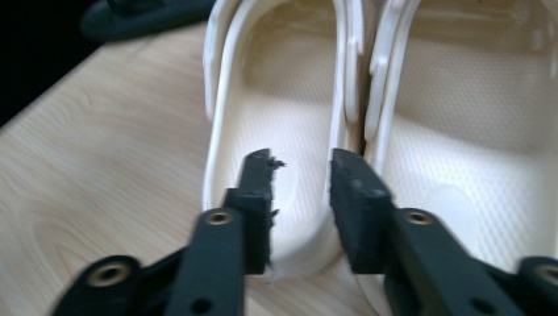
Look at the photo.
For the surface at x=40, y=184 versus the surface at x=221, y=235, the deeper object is the surface at x=40, y=184.
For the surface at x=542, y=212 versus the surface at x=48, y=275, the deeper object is the surface at x=48, y=275.
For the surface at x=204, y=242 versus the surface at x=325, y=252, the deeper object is the surface at x=325, y=252.
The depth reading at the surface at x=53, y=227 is 0.24 meters.
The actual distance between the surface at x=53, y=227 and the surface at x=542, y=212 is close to 0.34 meters.
